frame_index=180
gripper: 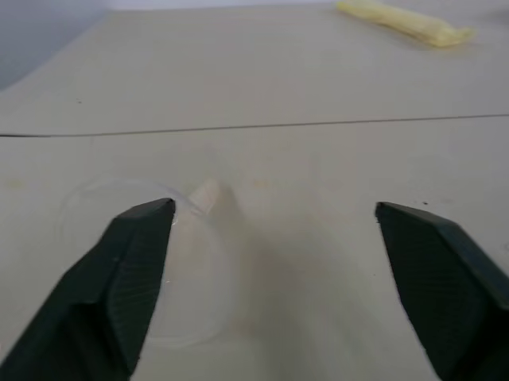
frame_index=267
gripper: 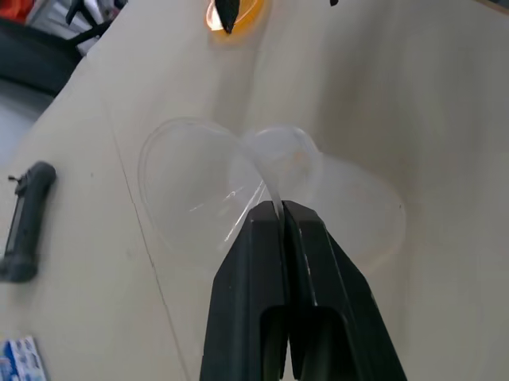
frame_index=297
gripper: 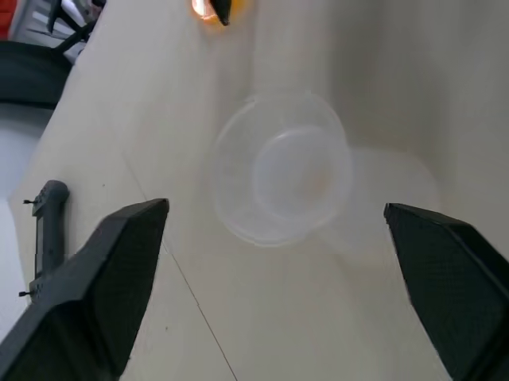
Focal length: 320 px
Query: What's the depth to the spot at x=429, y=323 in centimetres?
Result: 8.0 cm
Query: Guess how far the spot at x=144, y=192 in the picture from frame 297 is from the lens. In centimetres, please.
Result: 44.1 cm
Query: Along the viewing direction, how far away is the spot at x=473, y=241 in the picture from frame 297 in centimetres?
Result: 6.9 cm
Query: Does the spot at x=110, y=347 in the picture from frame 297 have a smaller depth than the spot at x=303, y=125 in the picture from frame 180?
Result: Yes
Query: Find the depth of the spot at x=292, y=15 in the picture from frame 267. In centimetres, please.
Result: 36.0 cm
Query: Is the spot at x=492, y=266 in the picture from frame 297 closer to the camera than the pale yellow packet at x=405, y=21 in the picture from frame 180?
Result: Yes
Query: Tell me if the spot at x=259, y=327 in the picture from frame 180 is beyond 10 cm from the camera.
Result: Yes
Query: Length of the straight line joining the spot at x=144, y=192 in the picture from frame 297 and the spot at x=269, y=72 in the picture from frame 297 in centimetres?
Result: 24.2 cm
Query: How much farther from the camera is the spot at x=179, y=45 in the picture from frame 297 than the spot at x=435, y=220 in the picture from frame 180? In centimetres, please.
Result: 36.7 cm
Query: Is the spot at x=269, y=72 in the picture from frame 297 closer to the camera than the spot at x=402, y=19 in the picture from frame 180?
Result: Yes
